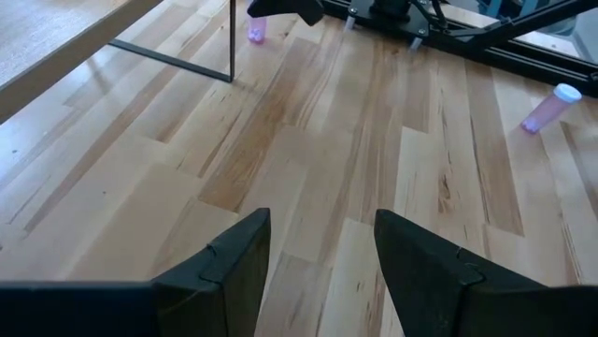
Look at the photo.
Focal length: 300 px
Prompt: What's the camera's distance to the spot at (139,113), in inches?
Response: 11.9

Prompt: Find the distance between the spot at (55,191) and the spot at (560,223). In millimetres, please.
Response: 473

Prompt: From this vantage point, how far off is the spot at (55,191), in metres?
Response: 0.242

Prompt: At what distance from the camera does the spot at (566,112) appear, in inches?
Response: 17.0

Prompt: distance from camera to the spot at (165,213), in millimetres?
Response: 246

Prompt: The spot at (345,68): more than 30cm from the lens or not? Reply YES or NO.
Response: YES

